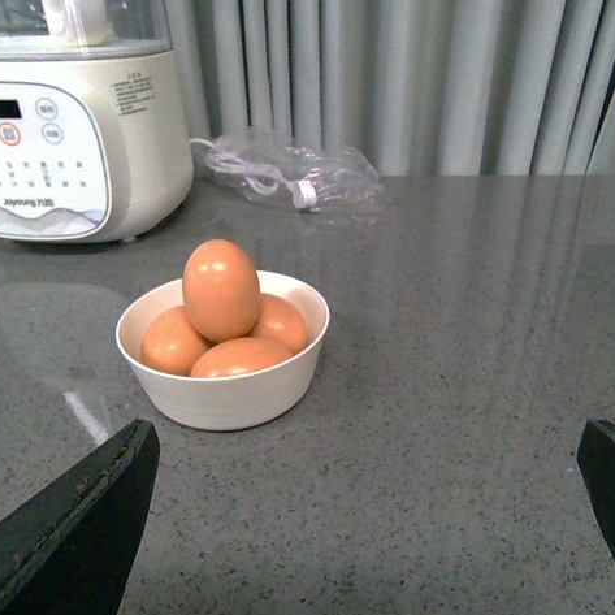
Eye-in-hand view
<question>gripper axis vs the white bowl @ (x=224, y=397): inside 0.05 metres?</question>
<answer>No.</answer>
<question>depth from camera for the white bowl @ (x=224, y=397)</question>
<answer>Close to 0.251 metres.</answer>
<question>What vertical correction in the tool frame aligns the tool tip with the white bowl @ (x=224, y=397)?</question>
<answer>It's 0.089 metres down.</answer>
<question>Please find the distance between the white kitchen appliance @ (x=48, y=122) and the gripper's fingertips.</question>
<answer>0.422 metres, roughly.</answer>
